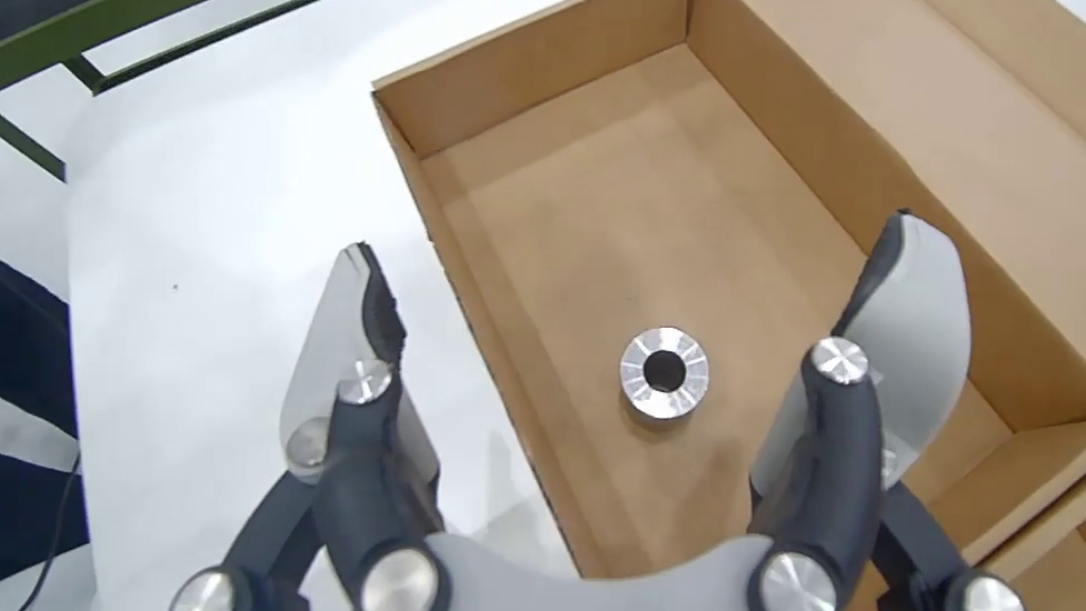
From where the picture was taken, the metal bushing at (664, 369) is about 9 in away.
